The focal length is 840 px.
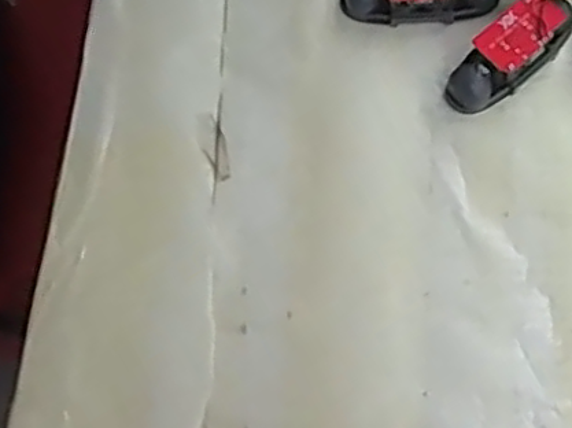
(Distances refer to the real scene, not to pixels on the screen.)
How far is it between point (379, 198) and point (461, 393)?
78mm

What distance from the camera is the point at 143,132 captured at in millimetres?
342

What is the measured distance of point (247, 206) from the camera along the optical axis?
1.077 ft

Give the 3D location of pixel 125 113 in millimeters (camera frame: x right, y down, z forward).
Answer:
(-64, -41, 347)

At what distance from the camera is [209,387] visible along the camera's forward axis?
0.313 meters

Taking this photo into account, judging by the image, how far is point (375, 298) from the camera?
31.1 cm

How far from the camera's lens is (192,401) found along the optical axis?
312 millimetres

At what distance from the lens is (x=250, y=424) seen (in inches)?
12.07

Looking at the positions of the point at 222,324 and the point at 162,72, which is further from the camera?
the point at 162,72

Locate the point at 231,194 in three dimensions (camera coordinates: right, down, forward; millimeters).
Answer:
(-21, -8, 331)

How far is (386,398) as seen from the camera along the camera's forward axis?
301 millimetres

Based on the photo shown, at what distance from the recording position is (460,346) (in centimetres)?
30.3

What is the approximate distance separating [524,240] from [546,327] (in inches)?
1.30

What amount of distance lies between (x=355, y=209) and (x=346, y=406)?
0.238ft

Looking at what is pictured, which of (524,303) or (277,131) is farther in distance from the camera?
(277,131)

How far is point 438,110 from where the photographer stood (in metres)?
0.329

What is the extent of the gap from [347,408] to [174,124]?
129 millimetres

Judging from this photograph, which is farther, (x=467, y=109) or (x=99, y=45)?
(x=99, y=45)

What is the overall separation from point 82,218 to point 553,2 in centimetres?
20.1

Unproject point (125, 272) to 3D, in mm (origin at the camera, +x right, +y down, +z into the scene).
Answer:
(-58, 21, 325)

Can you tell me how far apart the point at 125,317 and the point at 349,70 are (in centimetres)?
12.8
